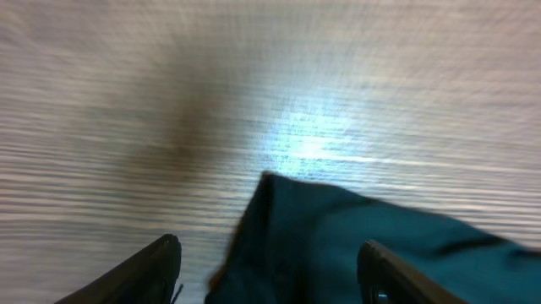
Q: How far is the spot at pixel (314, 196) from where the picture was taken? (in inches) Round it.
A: Estimated at 6 inches.
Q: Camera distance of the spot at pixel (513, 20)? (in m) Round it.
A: Roughly 0.17 metres.
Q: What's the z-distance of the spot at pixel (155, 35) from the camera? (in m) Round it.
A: Somewhere near 0.14 metres.
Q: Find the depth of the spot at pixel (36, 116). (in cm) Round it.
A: It's 14 centimetres away.
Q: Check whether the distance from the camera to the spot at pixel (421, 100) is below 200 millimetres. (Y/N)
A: Y
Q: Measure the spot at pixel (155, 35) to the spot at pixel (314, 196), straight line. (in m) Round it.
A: I'd say 0.12 metres.
